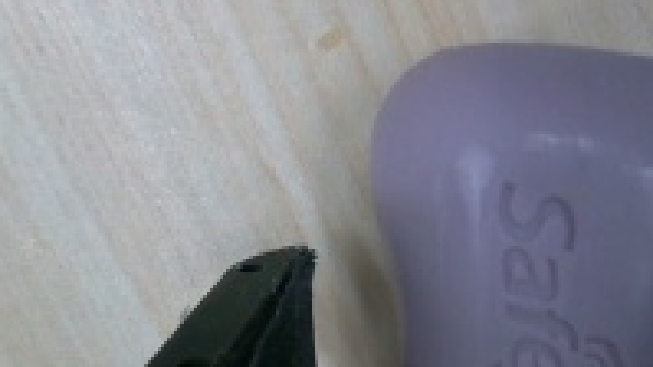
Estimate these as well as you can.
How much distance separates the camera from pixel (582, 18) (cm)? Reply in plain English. I'd estimate 11.1cm.
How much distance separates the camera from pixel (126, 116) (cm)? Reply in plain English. I'd estimate 12.2cm.
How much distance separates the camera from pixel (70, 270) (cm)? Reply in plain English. I'd estimate 12.4cm.
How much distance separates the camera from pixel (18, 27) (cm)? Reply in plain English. I'd estimate 12.4cm.
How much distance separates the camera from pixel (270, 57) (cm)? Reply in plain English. I'd estimate 11.9cm.
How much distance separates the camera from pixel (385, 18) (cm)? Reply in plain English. I'd estimate 11.6cm.
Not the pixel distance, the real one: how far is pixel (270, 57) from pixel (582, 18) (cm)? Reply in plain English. My estimate is 5.0cm.
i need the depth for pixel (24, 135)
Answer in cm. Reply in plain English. Pixel (24, 135) sits about 12.4cm away.
